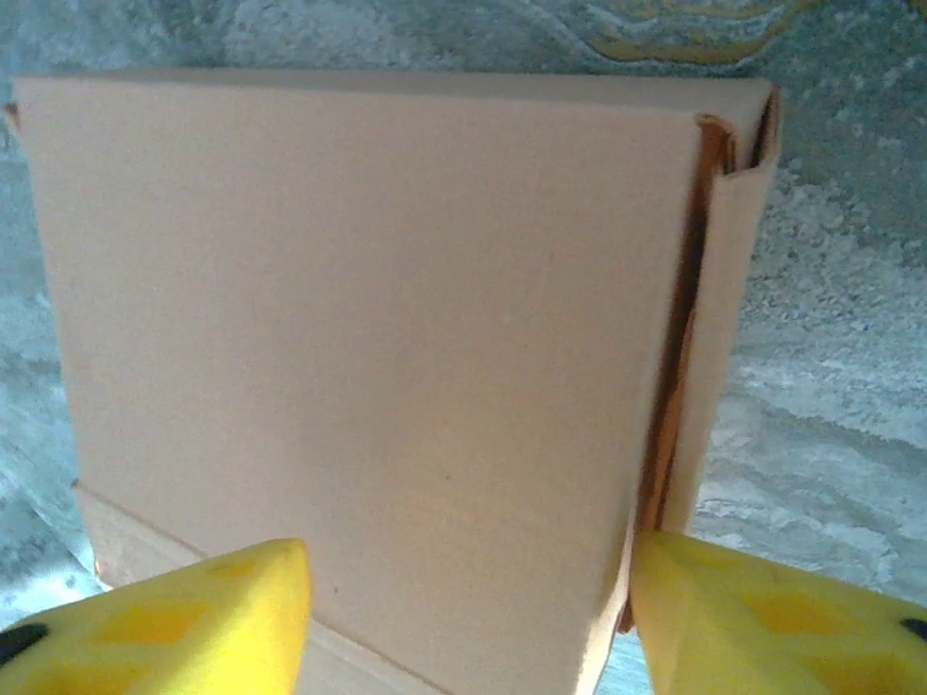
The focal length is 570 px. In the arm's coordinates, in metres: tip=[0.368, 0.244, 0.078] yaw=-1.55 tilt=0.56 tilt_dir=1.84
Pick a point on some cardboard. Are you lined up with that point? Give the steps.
Cardboard: at (407, 322)
Going straight down, the gripper lands at: (477, 553)
Offset right in the image ~ -0.016 m
Offset up in the image ~ 0.036 m
Image right, in the arm's axes = (cos(yaw), sin(yaw)) = (cos(-1.55), sin(-1.55)) = (0.021, -1.000)
Image up, in the arm's axes = (-sin(yaw), cos(yaw)) = (1.000, 0.021)
Move = offset right * image right + offset up * image up = -0.016 * (0.021, -1.000) + 0.036 * (1.000, 0.021) = (0.036, 0.017) m
New position = tip + move = (0.368, 0.244) + (0.036, 0.017) = (0.404, 0.261) m
Length of the move = sqrt(0.036**2 + 0.017**2) = 0.040 m
Lined up (within 0.02 m)? 0.040 >= 0.02, so no
